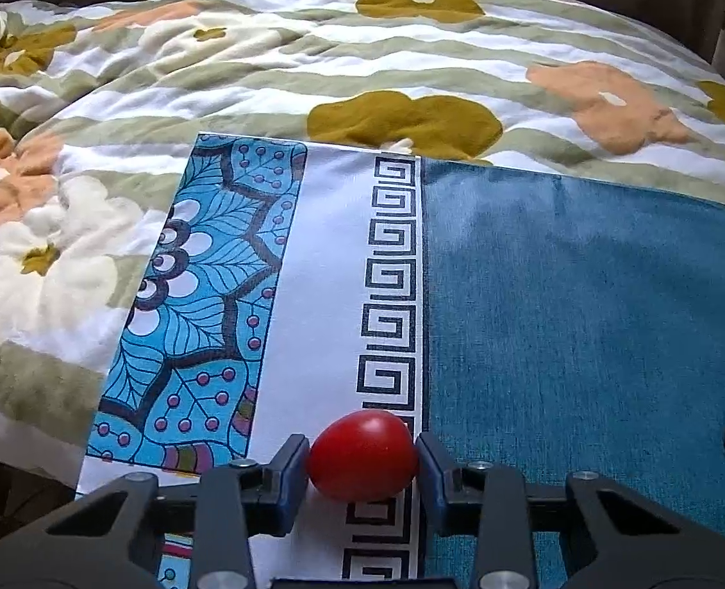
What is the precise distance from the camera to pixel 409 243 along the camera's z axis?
0.219 metres

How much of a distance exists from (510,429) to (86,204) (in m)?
0.561

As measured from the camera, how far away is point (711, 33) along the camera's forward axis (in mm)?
945

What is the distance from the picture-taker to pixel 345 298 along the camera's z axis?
20.0cm

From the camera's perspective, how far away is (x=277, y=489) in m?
0.104

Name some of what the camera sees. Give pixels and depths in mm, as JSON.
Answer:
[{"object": "blue patterned cloth", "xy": [597, 304], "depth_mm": 202}, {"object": "striped floral quilt", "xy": [372, 61], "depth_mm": 701}, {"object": "small red egg-shaped tomato", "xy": [361, 456], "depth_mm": 132}]

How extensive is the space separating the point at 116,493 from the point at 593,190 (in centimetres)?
26.7

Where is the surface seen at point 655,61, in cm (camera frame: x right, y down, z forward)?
(60.6, -50.6, 77.7)

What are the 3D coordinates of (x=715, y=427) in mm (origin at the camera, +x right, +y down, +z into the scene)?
(157, 55, 163)

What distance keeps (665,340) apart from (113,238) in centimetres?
51.6

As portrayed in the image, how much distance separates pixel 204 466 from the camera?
15.6 centimetres

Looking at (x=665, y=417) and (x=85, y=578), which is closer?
(x=85, y=578)

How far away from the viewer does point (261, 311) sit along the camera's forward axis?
195mm

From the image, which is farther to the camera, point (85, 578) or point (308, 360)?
point (308, 360)

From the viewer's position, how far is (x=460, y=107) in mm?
603

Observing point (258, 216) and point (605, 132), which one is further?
point (605, 132)

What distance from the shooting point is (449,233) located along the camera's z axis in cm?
22.4
